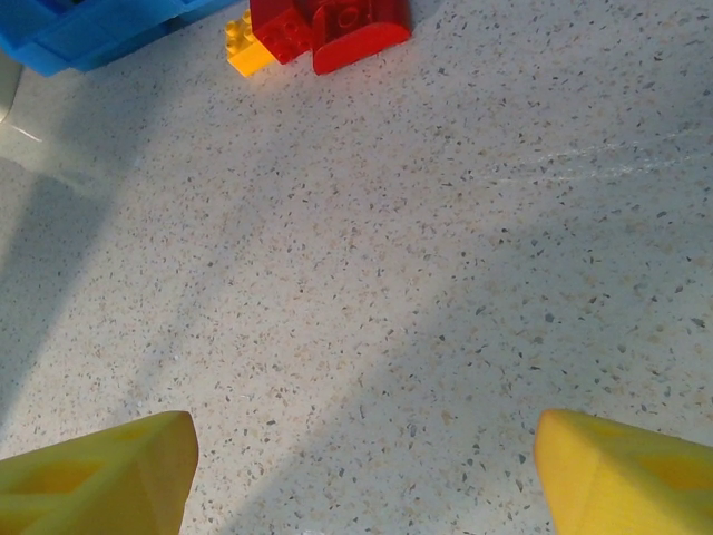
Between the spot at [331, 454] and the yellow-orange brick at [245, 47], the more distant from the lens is the yellow-orange brick at [245, 47].
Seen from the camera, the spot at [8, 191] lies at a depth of 0.451 m.
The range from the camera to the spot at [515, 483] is 0.172 m.
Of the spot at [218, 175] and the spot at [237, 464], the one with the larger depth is the spot at [218, 175].
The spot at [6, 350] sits 0.374 m from the camera.
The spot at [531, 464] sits 0.171 m from the camera.
